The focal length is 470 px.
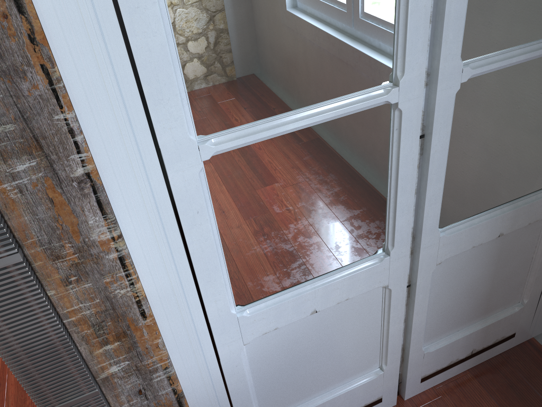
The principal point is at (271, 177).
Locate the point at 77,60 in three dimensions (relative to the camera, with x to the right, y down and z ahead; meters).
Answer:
(-0.27, -0.16, 0.65)

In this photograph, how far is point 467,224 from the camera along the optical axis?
48.2 inches

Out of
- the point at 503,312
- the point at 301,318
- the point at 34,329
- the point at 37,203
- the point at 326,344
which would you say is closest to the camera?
the point at 37,203

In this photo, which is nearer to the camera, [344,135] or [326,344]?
[344,135]

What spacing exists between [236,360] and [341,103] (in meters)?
0.67

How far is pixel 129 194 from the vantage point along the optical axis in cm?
79

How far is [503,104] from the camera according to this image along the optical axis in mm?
1053

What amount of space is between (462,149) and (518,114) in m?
0.16

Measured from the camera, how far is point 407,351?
4.76 feet

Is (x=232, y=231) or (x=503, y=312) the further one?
(x=503, y=312)

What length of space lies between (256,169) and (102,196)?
0.91 ft

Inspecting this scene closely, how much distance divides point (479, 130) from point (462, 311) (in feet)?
2.22

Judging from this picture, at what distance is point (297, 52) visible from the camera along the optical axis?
79 cm

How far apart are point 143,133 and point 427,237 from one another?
2.51 feet

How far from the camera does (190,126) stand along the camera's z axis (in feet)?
2.56

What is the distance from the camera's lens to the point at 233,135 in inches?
32.3

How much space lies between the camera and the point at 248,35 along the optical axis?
0.74 meters

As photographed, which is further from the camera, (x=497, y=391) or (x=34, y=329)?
(x=497, y=391)

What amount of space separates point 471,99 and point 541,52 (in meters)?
0.17

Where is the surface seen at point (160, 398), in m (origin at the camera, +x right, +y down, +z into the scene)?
(-0.26, 0.51, 1.08)

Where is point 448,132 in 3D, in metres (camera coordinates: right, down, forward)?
(0.38, -0.10, 1.01)

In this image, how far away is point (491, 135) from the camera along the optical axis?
1093mm

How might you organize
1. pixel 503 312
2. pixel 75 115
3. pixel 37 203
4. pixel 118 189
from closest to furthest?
pixel 75 115 < pixel 37 203 < pixel 118 189 < pixel 503 312
